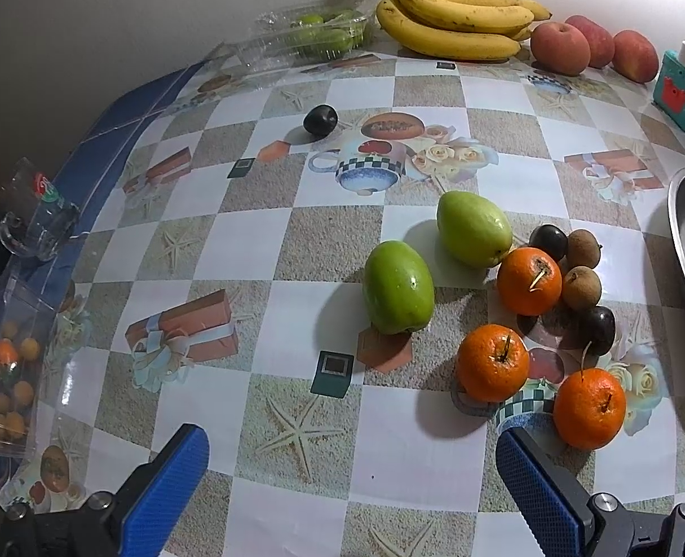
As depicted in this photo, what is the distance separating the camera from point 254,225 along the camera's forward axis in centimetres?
25.3

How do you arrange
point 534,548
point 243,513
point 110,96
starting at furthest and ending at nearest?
point 110,96 → point 243,513 → point 534,548

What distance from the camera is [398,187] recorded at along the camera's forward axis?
24.4 cm

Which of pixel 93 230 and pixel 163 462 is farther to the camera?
pixel 93 230

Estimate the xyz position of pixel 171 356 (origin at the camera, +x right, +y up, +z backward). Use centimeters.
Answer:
(-11.7, -5.0, -21.1)

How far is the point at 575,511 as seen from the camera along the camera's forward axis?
0.173 ft

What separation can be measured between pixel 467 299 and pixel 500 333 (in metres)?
0.04

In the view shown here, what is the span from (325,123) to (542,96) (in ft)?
0.73

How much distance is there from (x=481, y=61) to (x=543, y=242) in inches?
11.08

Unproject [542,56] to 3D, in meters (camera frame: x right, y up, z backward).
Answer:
(0.226, 0.271, -0.294)

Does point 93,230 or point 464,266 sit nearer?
point 464,266

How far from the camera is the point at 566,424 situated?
0.417ft

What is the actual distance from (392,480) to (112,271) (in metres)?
0.29

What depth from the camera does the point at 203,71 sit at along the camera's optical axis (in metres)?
0.46

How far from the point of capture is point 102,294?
0.26 metres

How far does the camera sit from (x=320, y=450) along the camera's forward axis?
16.5 centimetres

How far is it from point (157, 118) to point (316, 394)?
1.443 feet

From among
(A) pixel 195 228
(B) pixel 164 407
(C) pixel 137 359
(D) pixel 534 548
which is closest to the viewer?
(D) pixel 534 548

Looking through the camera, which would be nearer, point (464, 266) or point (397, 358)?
point (397, 358)

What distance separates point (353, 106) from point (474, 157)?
5.14 inches

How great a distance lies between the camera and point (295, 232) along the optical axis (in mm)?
241

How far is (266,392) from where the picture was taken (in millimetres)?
187

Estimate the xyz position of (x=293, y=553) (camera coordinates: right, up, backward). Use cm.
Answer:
(-2.7, -14.1, -13.7)
